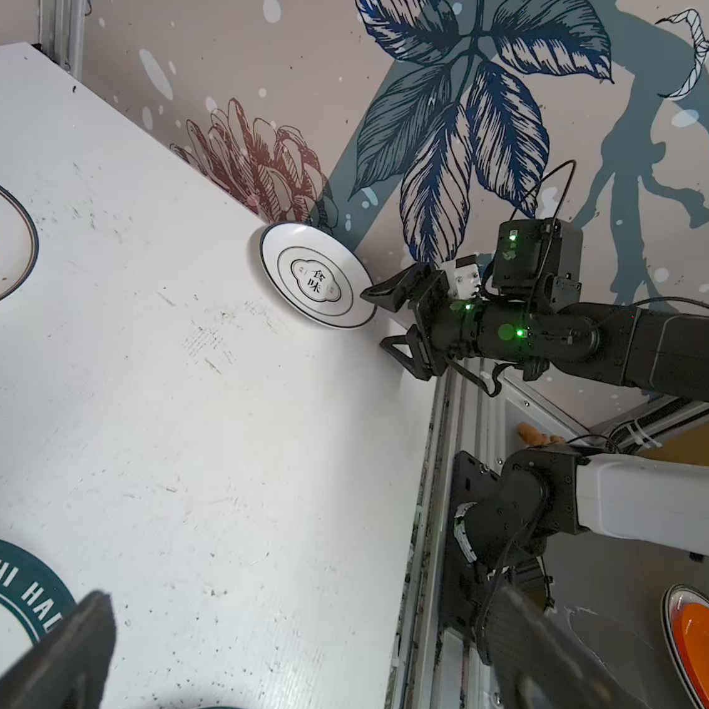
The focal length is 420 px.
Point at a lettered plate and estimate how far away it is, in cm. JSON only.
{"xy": [318, 275], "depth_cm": 59.0}
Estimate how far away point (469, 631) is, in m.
0.395
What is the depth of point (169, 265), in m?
0.473
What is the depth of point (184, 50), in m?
0.562
